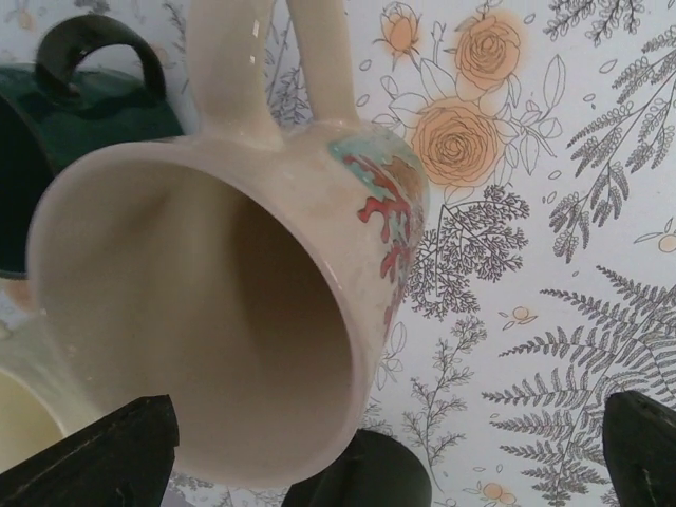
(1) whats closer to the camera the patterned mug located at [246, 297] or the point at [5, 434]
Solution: The patterned mug located at [246, 297].
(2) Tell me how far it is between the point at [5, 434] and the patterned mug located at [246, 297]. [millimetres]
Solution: Approx. 215 mm.
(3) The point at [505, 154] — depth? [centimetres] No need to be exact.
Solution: Approx. 20 cm.
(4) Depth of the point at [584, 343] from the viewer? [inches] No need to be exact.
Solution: Approx. 9 in.
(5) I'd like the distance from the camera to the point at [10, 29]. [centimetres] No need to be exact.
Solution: Approx. 27 cm.
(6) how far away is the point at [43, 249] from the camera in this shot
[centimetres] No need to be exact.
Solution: Approx. 12 cm.
